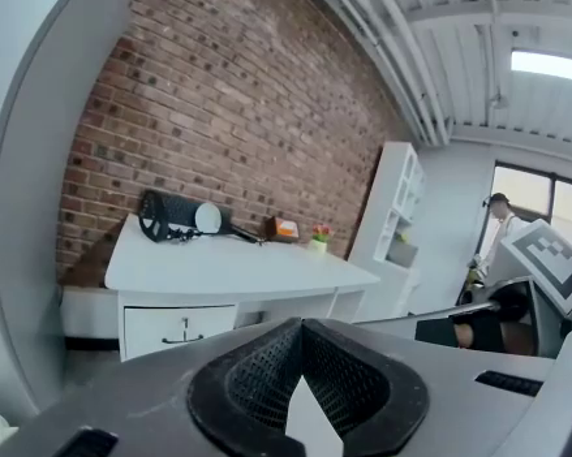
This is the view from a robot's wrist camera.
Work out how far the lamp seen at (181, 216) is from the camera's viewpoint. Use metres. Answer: 0.855 metres
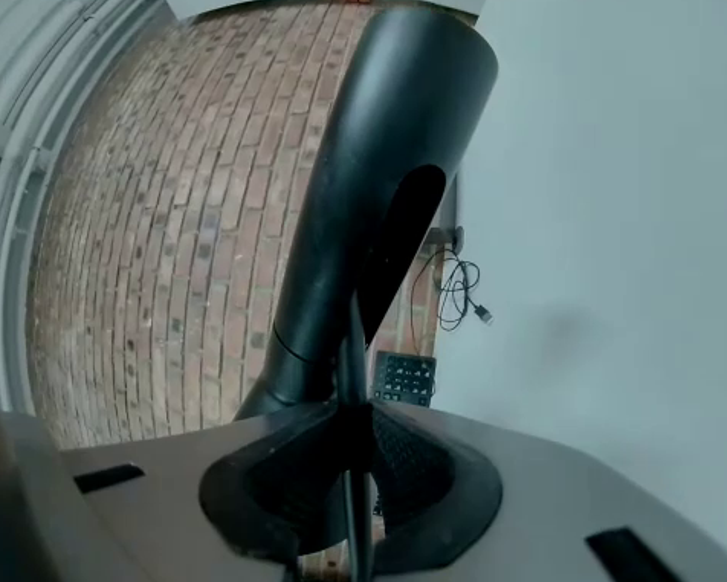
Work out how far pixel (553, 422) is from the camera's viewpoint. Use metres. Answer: 0.155 metres
